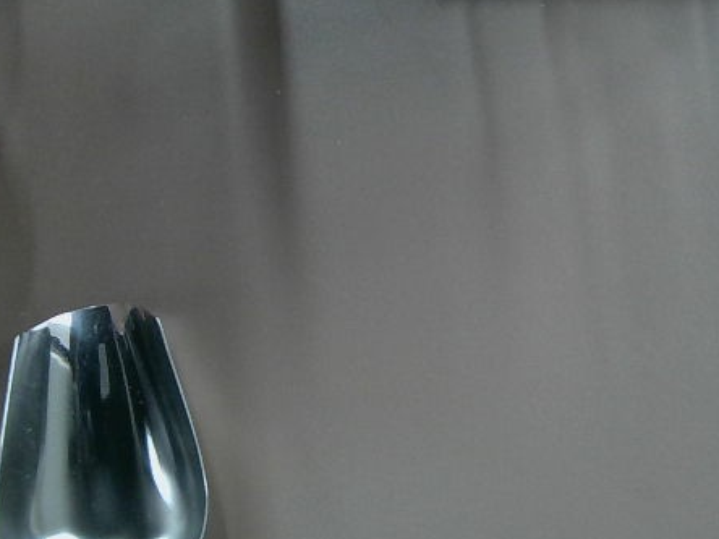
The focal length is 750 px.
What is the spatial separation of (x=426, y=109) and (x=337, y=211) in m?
0.072

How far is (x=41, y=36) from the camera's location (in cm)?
40.1

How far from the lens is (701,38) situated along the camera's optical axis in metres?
0.400

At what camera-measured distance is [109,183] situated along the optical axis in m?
0.393

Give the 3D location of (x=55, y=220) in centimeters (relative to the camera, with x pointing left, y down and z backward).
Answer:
(15.5, -2.5, -39.2)

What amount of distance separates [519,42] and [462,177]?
0.079 metres

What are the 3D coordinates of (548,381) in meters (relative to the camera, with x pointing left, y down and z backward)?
(-0.098, 0.058, -0.383)

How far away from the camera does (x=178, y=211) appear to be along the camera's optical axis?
1.286 ft

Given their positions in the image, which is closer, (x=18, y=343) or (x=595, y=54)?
(x=18, y=343)

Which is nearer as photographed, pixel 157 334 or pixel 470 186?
pixel 157 334

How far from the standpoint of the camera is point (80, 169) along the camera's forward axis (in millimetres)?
394

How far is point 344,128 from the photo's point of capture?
396mm

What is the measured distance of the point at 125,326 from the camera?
37.2cm

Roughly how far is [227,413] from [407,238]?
128 millimetres

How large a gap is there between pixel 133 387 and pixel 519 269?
20.1 cm

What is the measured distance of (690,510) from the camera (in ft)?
1.234

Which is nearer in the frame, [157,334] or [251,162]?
[157,334]

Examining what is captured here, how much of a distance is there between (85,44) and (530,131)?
0.237 metres

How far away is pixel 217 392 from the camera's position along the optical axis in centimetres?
38.4

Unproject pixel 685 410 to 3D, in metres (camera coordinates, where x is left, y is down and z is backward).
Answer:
(-0.170, 0.074, -0.381)

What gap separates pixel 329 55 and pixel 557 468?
0.808 ft
